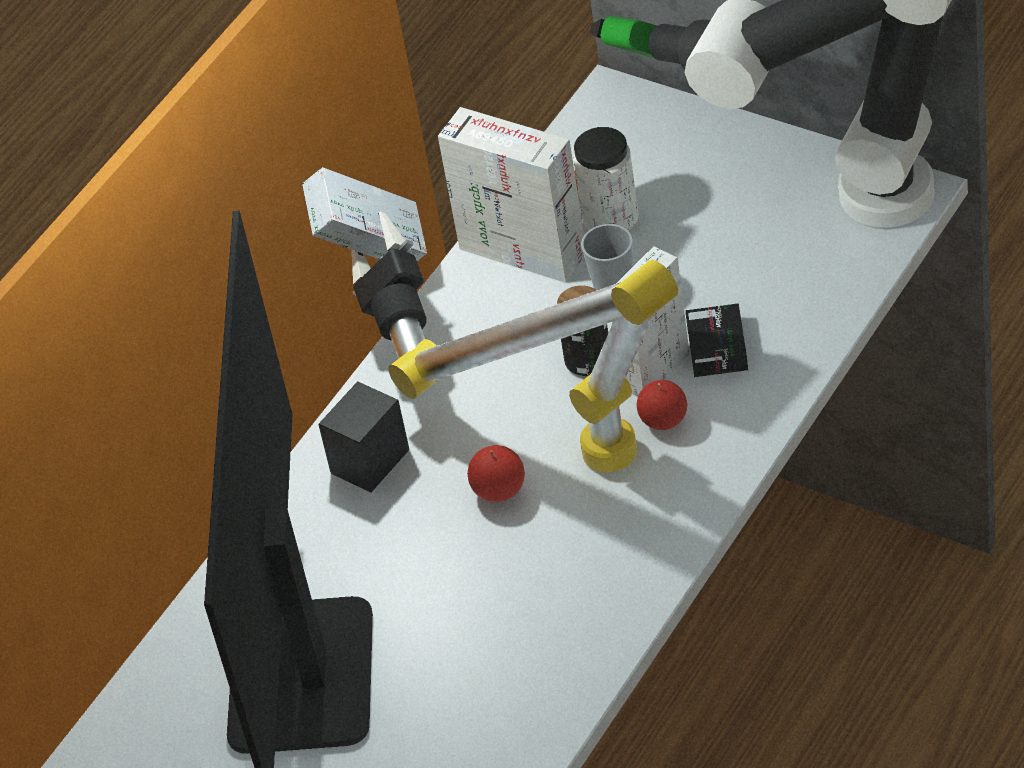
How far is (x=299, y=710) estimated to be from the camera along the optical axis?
3.89 m

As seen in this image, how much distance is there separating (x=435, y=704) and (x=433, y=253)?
1.36 m

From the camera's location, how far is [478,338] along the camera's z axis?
4000 millimetres

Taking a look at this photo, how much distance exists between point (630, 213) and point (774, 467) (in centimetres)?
46.1

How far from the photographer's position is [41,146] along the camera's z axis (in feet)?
19.16

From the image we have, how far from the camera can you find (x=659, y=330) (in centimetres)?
412.1

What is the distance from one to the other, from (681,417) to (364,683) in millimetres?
537

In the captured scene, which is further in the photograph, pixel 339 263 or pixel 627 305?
pixel 339 263

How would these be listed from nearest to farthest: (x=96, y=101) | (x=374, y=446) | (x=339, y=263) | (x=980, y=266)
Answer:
1. (x=374, y=446)
2. (x=980, y=266)
3. (x=339, y=263)
4. (x=96, y=101)

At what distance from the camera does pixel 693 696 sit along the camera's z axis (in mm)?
4852

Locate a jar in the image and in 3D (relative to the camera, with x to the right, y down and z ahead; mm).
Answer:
(605, 178), at (122, -268, 4284)

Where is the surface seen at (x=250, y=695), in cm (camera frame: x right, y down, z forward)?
(-28.3, 33.7, 355.6)

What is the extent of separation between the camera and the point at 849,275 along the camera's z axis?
14.010 ft

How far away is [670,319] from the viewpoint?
413.2cm

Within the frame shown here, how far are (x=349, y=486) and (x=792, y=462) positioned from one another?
1131 millimetres

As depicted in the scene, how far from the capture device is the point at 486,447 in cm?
406.8

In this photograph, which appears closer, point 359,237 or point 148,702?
point 148,702

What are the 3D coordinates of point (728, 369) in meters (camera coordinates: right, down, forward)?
(0.275, -0.018, 4.176)
